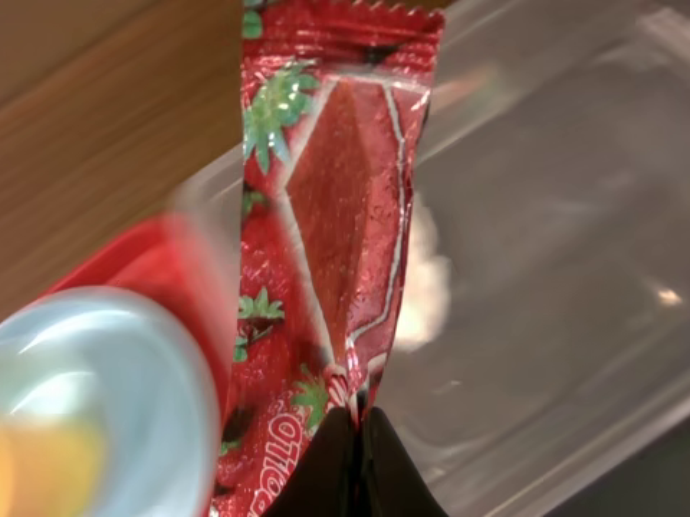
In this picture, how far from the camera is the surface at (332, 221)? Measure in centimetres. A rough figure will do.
11 cm
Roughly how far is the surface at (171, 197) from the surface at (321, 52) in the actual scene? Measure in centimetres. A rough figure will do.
27 cm
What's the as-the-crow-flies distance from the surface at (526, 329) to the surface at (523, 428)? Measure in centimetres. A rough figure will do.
5 cm
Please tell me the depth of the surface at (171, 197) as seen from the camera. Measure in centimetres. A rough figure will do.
34 cm
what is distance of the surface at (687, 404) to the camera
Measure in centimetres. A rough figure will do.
24 cm
